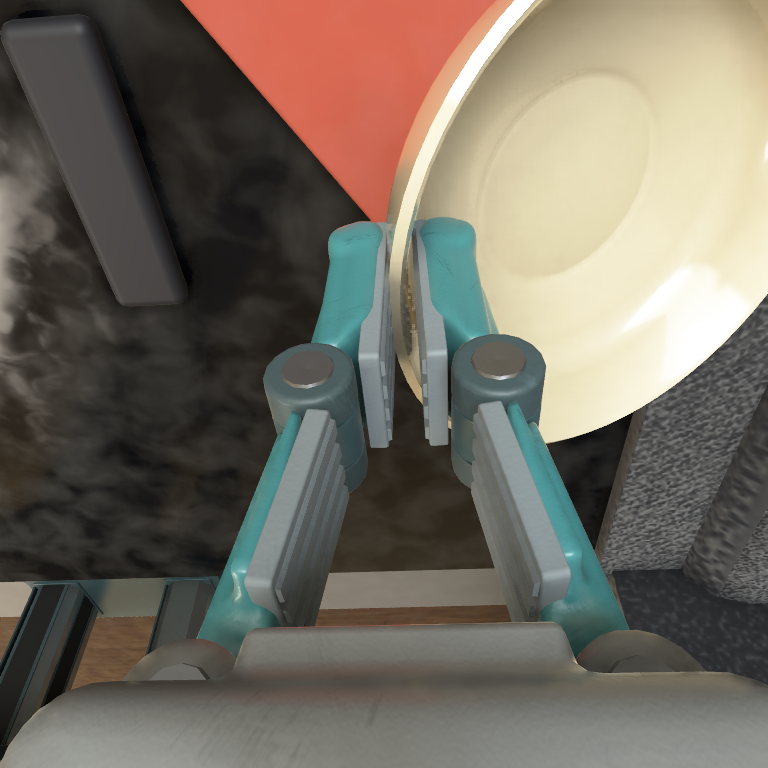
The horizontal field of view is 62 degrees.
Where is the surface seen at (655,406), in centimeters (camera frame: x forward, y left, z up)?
(50.2, -21.3, -1.8)

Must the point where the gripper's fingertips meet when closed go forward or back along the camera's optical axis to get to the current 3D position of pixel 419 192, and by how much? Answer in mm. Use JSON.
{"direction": "back", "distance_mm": 20}

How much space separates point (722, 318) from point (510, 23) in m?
0.12

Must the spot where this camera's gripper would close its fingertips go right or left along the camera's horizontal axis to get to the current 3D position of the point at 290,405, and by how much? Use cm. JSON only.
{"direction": "left", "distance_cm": 1.9}

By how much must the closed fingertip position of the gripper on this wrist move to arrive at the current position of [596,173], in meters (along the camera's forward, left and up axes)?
(0.034, -0.052, 0.039)

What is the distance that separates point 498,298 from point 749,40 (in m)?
0.09

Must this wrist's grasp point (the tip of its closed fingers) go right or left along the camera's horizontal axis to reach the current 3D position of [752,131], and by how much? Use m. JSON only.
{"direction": "right", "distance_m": 0.094}

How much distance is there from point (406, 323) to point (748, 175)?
0.12m

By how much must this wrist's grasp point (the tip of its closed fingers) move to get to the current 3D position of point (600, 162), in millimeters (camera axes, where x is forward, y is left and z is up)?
(32, -52, 41)

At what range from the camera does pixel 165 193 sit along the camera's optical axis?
403 millimetres

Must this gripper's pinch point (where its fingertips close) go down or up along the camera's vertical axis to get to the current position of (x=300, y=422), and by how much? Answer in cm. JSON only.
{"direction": "down", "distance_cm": 2.3}

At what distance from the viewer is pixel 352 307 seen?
0.12 m

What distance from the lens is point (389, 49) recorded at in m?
0.32

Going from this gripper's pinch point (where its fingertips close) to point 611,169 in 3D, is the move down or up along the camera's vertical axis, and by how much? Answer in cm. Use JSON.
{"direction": "up", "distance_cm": 4.1}

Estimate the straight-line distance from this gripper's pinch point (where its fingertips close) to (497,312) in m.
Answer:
0.05

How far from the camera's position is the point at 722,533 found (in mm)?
592

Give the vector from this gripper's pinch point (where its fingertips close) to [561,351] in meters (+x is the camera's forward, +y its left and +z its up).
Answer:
(0.060, -0.050, -0.007)

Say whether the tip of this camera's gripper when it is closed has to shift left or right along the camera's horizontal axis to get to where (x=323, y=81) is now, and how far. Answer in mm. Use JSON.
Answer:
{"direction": "left", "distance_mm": 36}

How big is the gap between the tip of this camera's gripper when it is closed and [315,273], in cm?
31.8

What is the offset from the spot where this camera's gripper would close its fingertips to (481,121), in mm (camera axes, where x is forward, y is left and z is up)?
(6, -17, 41)
